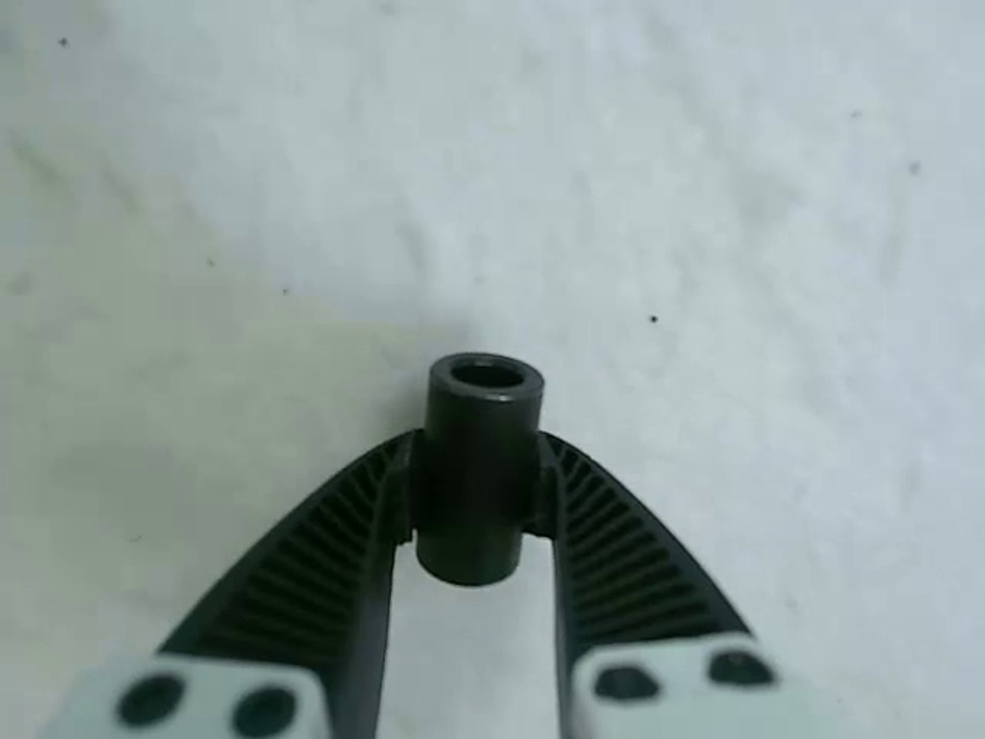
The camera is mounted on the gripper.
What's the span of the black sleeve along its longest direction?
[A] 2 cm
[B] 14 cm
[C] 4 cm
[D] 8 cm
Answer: C
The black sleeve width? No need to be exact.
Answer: 2 cm.
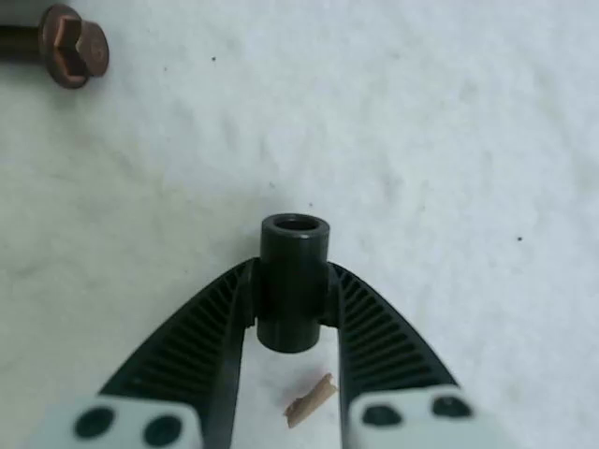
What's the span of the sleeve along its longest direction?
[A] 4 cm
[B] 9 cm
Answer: A
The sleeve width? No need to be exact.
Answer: 2 cm.
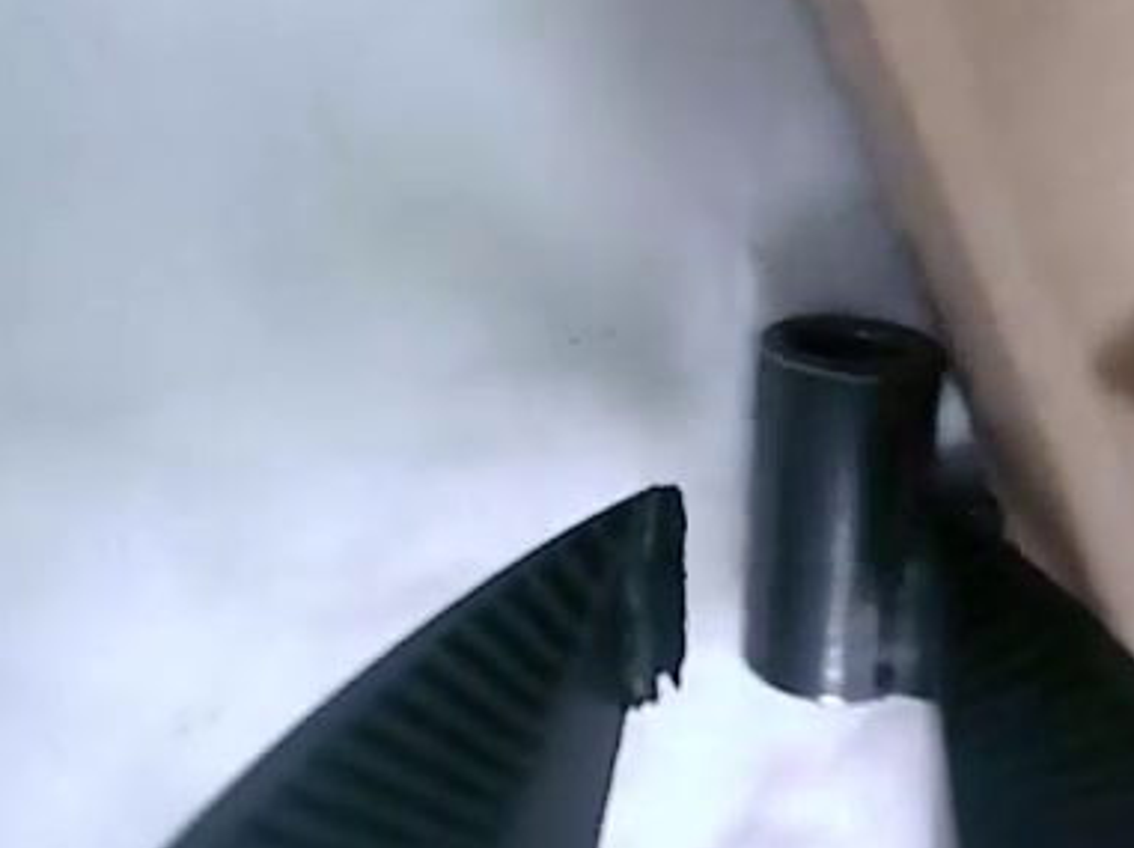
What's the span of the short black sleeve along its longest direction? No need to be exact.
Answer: 3 cm.
